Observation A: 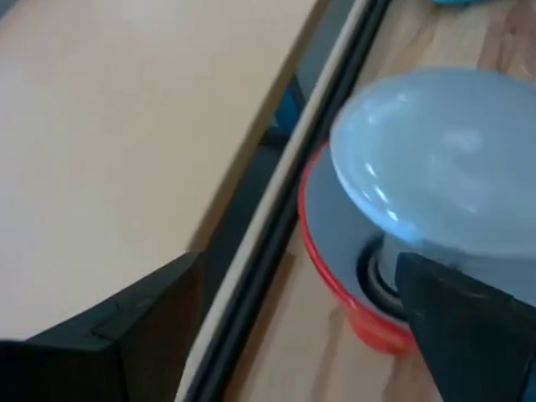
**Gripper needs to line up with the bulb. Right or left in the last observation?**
Right

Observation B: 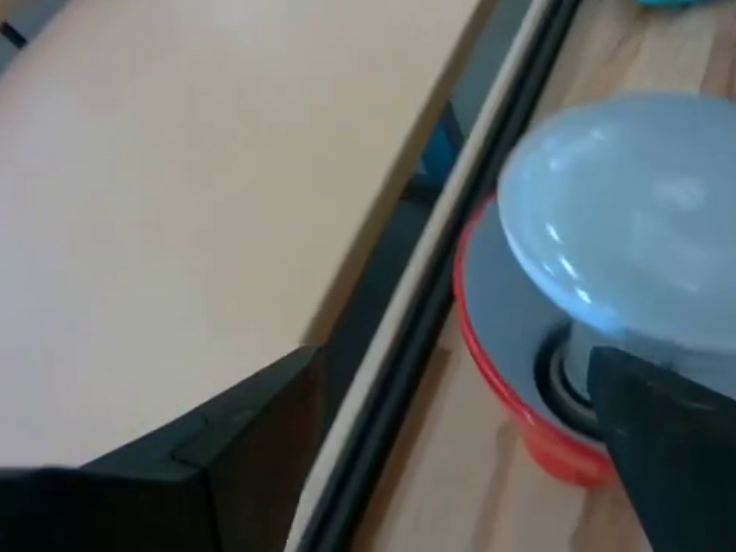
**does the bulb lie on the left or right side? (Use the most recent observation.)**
Right

